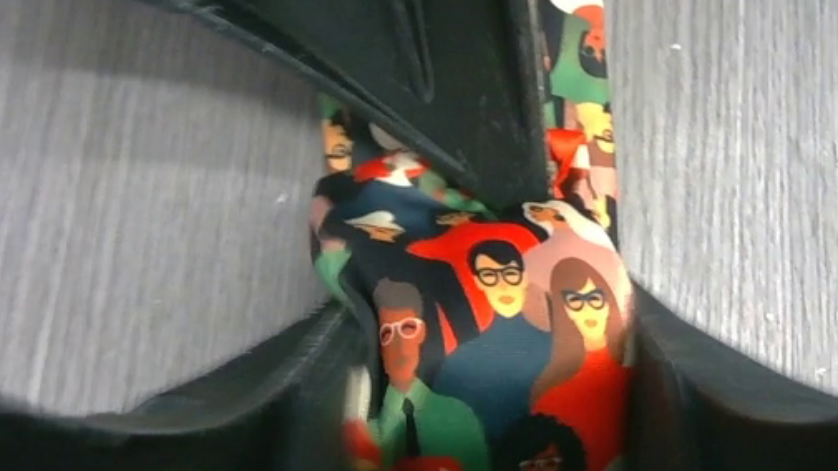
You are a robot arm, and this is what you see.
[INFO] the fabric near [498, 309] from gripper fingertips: 4.2 centimetres
